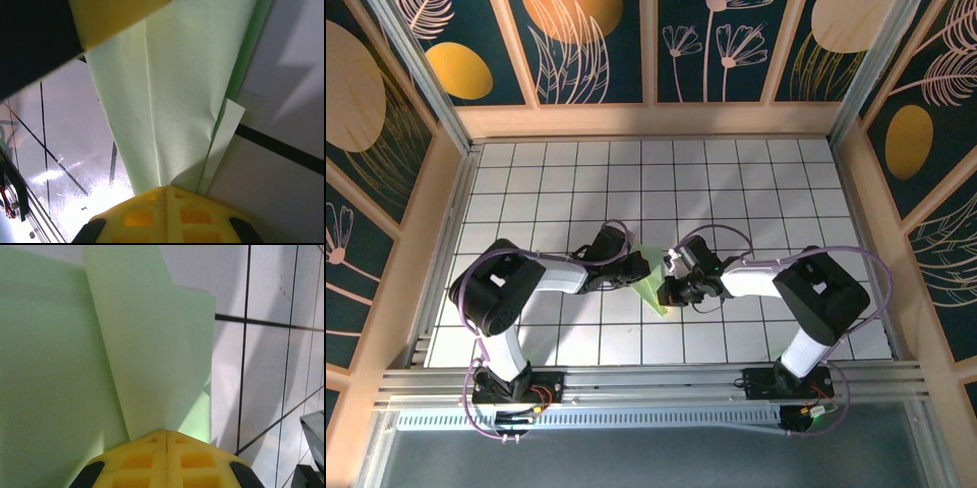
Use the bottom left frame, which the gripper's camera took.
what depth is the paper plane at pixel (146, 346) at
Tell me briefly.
Depth: 0.083 metres.
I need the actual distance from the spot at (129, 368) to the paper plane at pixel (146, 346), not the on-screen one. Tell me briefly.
Estimated: 0.012 metres.
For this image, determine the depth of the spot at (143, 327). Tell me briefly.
It's 0.080 metres away.
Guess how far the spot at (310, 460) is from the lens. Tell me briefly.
0.360 metres from the camera.
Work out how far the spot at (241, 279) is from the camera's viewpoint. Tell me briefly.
Estimated at 0.130 metres.
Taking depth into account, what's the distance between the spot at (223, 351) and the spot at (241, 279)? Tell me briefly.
About 0.050 metres apart.
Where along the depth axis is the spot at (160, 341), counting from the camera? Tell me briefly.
Close to 0.088 metres.
